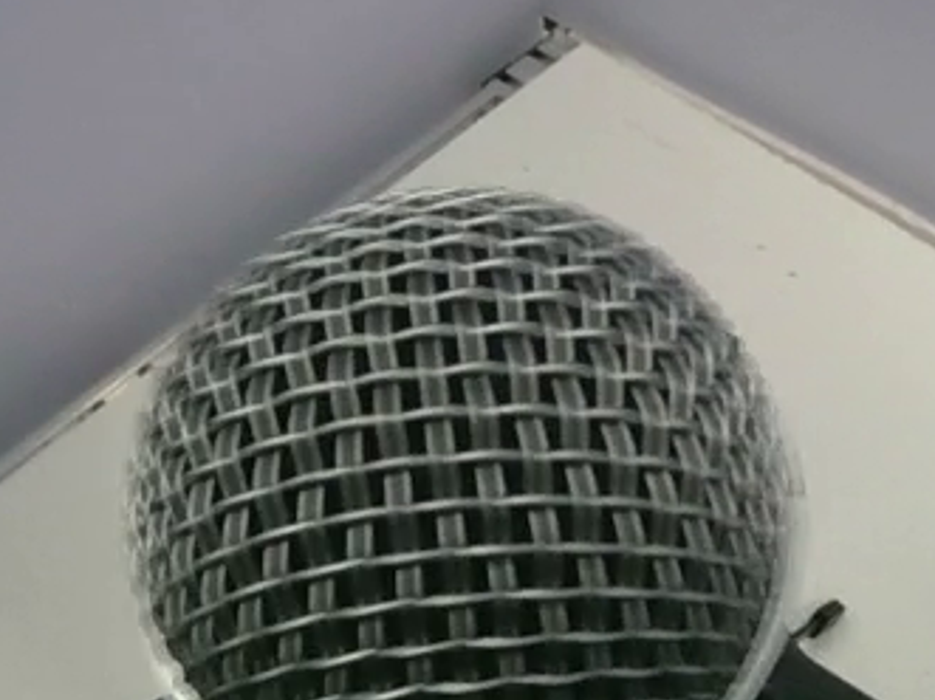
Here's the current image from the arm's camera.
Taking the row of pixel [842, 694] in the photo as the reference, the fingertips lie above it.
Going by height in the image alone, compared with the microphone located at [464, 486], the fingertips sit lower.
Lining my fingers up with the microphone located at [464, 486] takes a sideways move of 0.003 metres left.
